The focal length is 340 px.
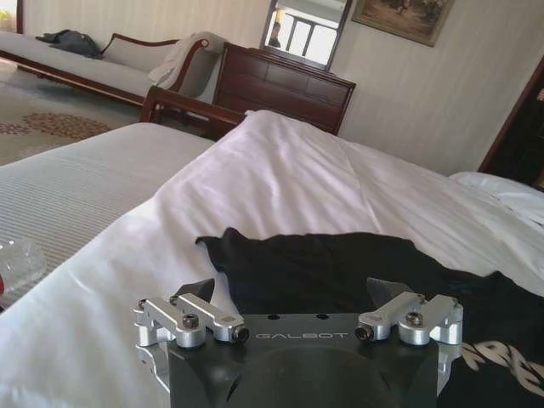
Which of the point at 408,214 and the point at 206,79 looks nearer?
the point at 408,214

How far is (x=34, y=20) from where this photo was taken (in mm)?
3308

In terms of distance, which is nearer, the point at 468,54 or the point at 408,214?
the point at 408,214

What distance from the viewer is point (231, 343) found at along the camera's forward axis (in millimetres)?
127

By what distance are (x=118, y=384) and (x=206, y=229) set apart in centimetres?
24.4

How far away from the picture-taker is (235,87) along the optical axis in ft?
9.64

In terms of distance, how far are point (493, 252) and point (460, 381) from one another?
501 millimetres

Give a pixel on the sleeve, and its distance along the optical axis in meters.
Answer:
(297, 259), 0.446 meters

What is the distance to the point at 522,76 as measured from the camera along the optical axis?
10.259 feet

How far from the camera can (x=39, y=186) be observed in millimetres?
752

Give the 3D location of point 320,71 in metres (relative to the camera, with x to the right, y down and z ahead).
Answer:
(0.394, -1.179, 2.879)

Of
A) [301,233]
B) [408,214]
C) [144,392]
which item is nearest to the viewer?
[144,392]

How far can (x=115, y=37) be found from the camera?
10.632 feet

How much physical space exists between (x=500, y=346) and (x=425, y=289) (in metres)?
0.12

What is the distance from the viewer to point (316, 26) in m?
3.10

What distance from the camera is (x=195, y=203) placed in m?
0.51

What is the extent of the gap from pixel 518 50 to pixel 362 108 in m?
1.45

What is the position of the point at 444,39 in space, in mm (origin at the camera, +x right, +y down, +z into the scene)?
(1578, -1564, 3074)
